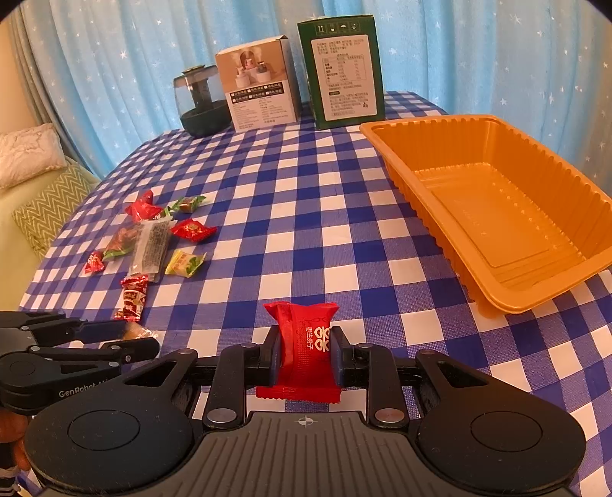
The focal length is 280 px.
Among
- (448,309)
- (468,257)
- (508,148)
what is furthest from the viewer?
(508,148)

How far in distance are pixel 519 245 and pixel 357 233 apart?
16.6 centimetres

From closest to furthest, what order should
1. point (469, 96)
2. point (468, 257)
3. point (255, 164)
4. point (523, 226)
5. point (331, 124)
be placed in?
point (468, 257) → point (523, 226) → point (255, 164) → point (331, 124) → point (469, 96)

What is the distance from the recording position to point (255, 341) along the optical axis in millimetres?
210

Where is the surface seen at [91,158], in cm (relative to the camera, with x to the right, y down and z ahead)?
(-110.0, -55.0, 109.8)

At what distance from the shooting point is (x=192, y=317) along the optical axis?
234 millimetres

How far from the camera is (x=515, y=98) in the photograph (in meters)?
0.530

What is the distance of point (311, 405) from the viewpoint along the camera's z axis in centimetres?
15.9

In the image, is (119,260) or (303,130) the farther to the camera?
(303,130)

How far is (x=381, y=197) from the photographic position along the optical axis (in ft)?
1.003

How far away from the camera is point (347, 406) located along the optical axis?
0.155 metres

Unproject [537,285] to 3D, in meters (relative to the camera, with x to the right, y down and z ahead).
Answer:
(0.132, 0.012, 0.123)

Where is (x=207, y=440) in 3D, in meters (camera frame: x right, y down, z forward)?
(-0.020, 0.036, 0.048)

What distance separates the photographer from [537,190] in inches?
9.67

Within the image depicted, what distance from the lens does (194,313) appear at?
0.778ft

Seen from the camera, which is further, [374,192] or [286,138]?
[286,138]

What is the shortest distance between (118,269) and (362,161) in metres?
0.346

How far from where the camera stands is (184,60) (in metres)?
0.699

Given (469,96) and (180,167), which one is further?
(469,96)

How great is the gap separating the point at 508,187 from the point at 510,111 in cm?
54.7

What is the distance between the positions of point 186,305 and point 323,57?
0.416m

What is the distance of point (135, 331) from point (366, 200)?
267 millimetres
